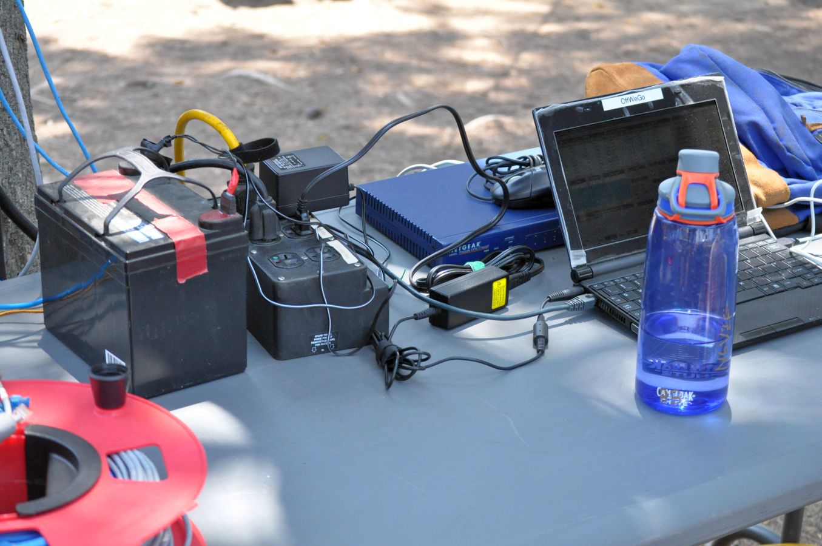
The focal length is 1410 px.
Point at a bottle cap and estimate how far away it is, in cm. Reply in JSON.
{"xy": [697, 191], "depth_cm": 130.3}
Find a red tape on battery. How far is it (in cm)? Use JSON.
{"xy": [166, 224], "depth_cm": 132.8}
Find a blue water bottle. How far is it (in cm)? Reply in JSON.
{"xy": [688, 290], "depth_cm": 137.8}
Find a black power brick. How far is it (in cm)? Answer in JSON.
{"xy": [303, 289], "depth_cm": 140.4}
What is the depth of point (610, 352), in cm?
146.6
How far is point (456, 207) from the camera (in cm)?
167.5
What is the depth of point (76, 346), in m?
1.425
